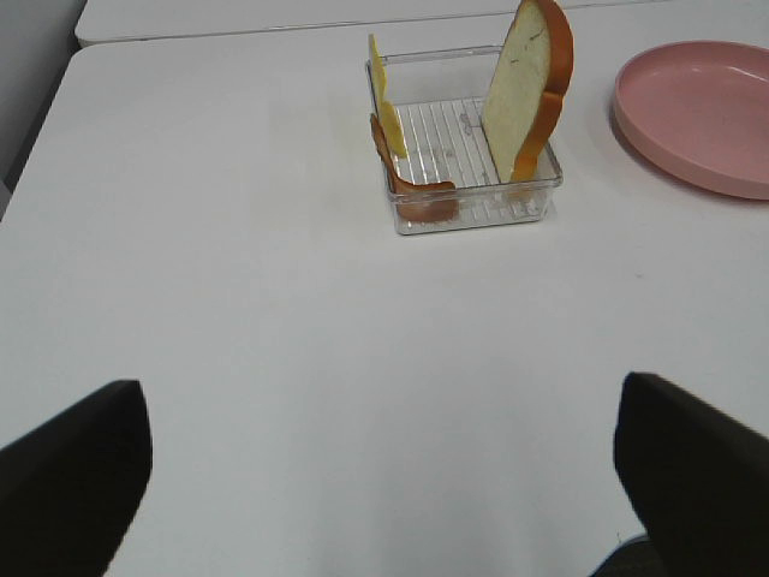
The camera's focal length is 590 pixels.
<question>left or right for the bread slice at [532, 75]</question>
<answer>right</answer>
<question>Up or down, going by the wrist camera, to point the end effector at the bread slice at [532, 75]?</question>
<answer>up</answer>
<question>Would the gripper still be short of the bread slice at [532, 75] after advancing 10 cm in the direction it points?</question>
<answer>yes</answer>
